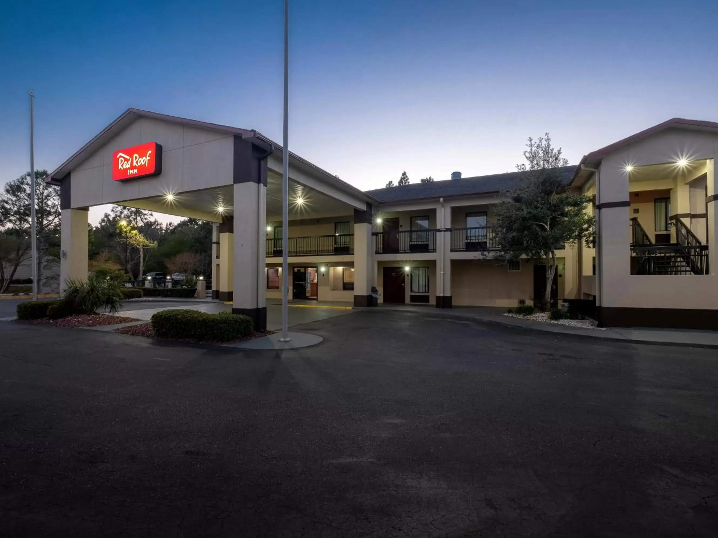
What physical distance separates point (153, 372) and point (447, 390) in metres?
5.31

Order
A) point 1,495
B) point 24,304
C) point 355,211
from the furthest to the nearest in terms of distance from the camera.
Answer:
point 355,211 > point 24,304 > point 1,495

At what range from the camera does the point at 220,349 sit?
28.5ft

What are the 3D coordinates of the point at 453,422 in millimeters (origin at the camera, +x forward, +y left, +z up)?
(4479, -1161, -1900)

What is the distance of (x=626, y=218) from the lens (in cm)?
1275

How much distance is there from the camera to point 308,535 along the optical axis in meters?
2.37

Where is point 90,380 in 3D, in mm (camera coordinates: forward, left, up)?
(5945, 4604, -1913)

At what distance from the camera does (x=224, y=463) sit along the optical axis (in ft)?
10.9

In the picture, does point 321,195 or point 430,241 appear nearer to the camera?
point 321,195

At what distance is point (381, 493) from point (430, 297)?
757 inches

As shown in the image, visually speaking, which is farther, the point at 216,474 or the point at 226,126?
the point at 226,126

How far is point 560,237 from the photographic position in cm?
1394

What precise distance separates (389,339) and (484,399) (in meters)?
5.14

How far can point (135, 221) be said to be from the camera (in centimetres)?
4572

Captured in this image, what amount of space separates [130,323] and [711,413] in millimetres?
14904

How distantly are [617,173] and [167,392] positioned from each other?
15.1 meters

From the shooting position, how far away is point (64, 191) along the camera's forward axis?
15.0 metres

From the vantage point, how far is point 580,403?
526 centimetres

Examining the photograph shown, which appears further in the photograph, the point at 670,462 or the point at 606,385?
the point at 606,385

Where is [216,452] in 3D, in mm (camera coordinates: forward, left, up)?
(3539, 1442, -1849)

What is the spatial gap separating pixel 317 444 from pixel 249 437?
0.79 m

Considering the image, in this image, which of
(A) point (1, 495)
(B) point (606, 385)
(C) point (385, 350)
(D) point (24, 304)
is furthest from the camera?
(D) point (24, 304)

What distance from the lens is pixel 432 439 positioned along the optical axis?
156 inches
